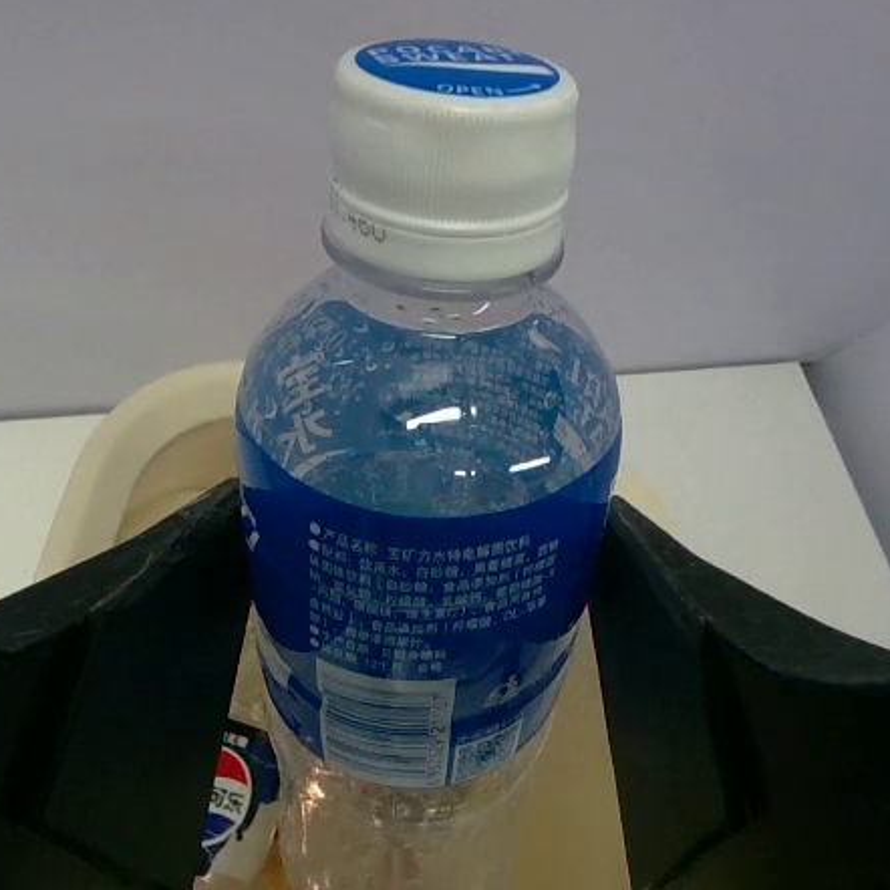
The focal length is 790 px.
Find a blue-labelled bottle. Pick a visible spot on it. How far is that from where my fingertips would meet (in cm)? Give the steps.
Where the fingertips would meet: at (422, 502), depth ~ 14.9 cm
Blue-labelled bottle: at (429, 407), depth ~ 10.7 cm
Forward = object depth - fingertip depth = 10.7 - 14.9 = -4.2 cm
Right of the fingertips ~ 0.3 cm
Down from the fingertips ~ -1.7 cm
Distance = sqrt(forward**2 + right**2 + down**2) = sqrt((-4.2)**2 + 0.3**2 + (-1.7)**2) = 4.5 cm
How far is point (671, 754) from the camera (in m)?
0.092
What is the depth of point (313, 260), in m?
0.391
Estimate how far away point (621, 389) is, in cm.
66.2
